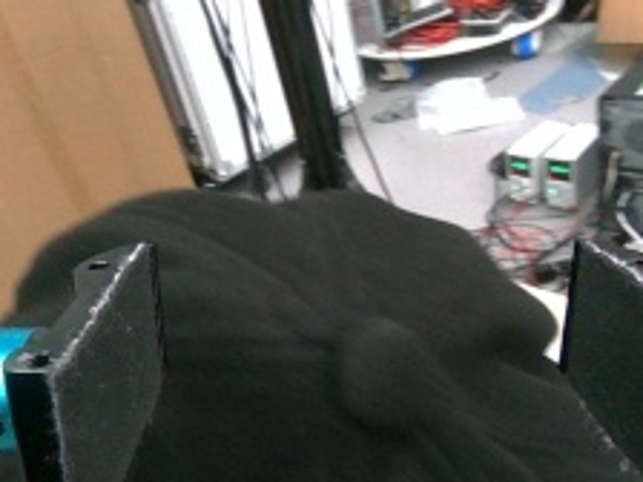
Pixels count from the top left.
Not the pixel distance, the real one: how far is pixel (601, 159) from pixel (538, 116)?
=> 75.8 cm
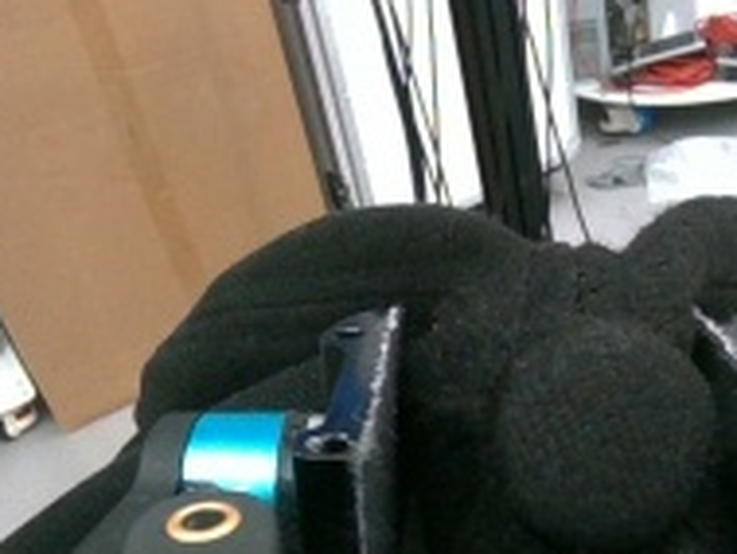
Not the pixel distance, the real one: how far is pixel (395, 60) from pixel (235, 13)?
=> 63.9 cm
